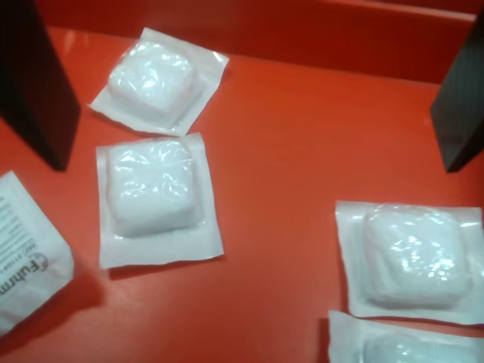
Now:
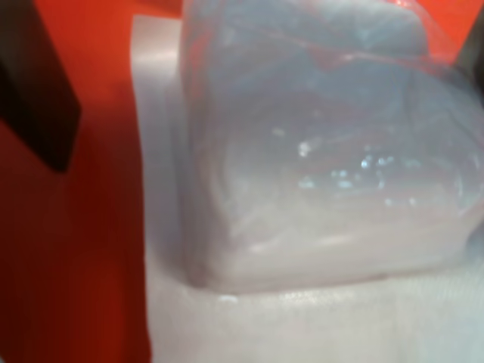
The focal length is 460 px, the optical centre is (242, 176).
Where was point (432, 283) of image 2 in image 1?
[187, 231]
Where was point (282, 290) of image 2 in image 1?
[141, 233]
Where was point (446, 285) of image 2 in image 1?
[191, 231]
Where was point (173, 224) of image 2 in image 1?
[109, 213]
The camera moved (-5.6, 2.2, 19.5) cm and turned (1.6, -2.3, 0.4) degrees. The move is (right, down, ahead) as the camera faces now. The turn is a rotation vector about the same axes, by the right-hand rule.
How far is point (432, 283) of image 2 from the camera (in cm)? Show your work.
Same point in image 1: (187, 231)
Lens distortion: small
With the camera's turn undone = (187, 231) rotated by (-1.6, 2.3, -0.4) degrees = (206, 244)
Disparity in x = 206 - 432 = -226 px
Pixels from centre = 206 - 242 = -36 px
Depth = (focal length · move right - pixels from centre · move ahead) / disparity = (460 · (-5.6) - (-36) · 19.5) / (-226) = (-2576 - (-702)) / (-226) = -1874 / (-226) = 8.3 cm
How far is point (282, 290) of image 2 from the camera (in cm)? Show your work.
Same point in image 1: (141, 233)
Lens distortion: small
With the camera's turn undone = (141, 233) rotated by (-1.6, 2.3, -0.4) degrees = (160, 246)
Disparity in x = 160 - 282 = -122 px
Pixels from centre = 160 - 242 = -82 px
Depth = (focal length · move right - pixels from centre · move ahead) / disparity = (460 · (-5.6) - (-82) · 19.5) / (-122) = (-2576 - (-1599)) / (-122) = -977 / (-122) = 8.0 cm
